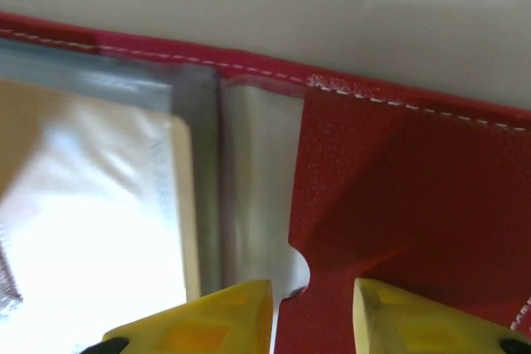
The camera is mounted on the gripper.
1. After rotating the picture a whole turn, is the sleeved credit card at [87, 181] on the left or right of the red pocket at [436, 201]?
left
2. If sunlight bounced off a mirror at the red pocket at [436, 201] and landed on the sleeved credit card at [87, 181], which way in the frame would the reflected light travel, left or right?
left
